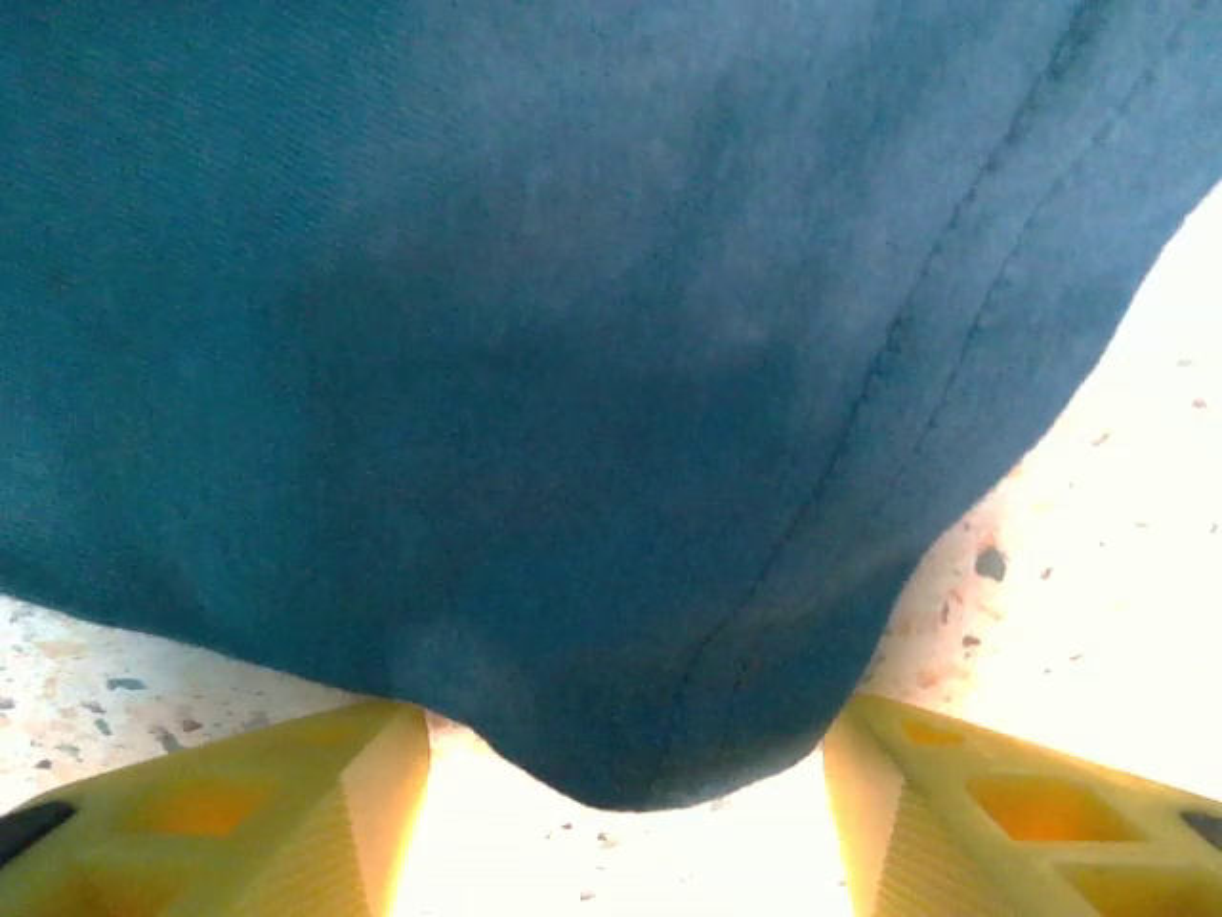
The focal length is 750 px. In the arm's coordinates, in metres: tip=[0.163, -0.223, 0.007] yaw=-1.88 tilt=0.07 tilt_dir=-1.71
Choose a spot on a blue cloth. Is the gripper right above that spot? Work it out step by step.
Blue cloth: pixel (531, 367)
Going straight down, the gripper lands at: (621, 730)
Offset right in the picture: about -0.008 m
Offset up in the picture: about 0.049 m
Picture right, in the arm's axes = (cos(yaw), sin(yaw)) = (cos(-1.88), sin(-1.88)) = (-0.304, -0.953)
Picture up, in the arm's axes = (-sin(yaw), cos(yaw)) = (0.953, -0.304)
Move = offset right * picture right + offset up * picture up = -0.008 * (-0.304, -0.953) + 0.049 * (0.953, -0.304) = (0.049, -0.007) m
New position = tip + move = (0.163, -0.223) + (0.049, -0.007) = (0.212, -0.230) m
Length of the move = sqrt(0.049^2 + (-0.007)^2) = 0.049 m
Lined up (within 0.02 m)? 0.049 >= 0.02, so no
